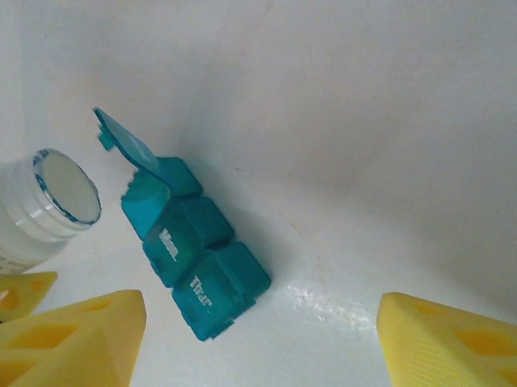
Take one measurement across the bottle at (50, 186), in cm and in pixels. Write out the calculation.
Actual span ~ 4.3 cm
Opposite edges: (50, 149), (50, 257)
Span in pixels = 257 - 149 = 108 px
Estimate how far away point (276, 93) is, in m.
0.131
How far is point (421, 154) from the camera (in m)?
0.102
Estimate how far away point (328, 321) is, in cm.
12.7
